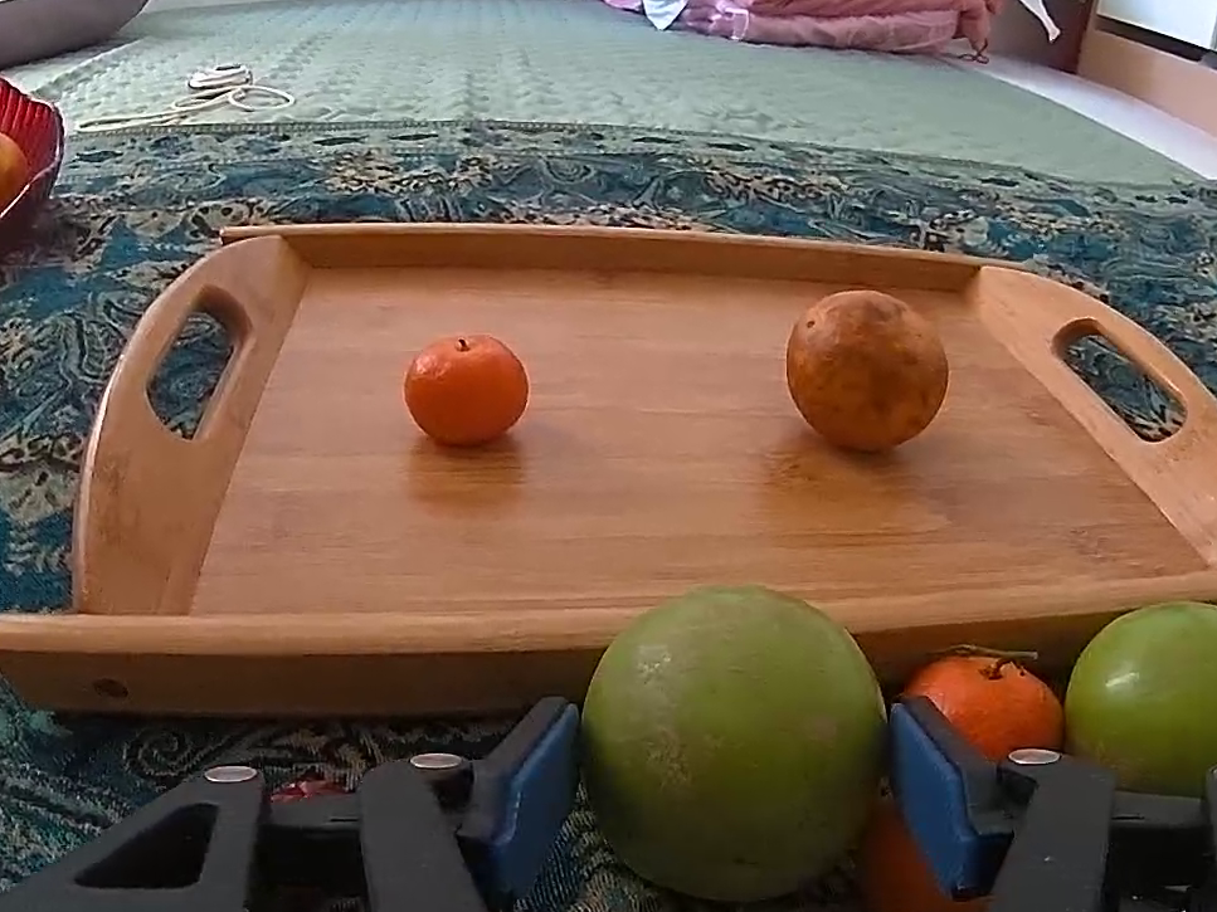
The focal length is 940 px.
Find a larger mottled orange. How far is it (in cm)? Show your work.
Pixel: (866, 370)
Edge pixels: (799, 319), (930, 423)
Apparent span = √((930 − 799)² + (423 − 319)²) = 167 px
Physical span ≈ 5.2 cm
Depth = focal length × physical span ÷ apparent span = 940 × 5.2 ÷ 167 = 29.3 cm
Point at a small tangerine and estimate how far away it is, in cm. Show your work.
Pixel: (467, 389)
Edge pixels: (409, 411), (527, 371)
Apparent span = √((527 − 409)² + (411 − 371)²) = 125 px
Physical span ≈ 3.7 cm
Depth = focal length × physical span ÷ apparent span = 940 × 3.7 ÷ 125 = 27.8 cm
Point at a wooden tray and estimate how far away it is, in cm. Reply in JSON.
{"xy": [128, 450], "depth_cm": 20.5}
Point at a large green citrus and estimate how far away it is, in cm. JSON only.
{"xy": [733, 739], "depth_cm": 13.8}
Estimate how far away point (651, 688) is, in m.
0.143
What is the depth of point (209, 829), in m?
0.082
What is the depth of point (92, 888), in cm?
6.2
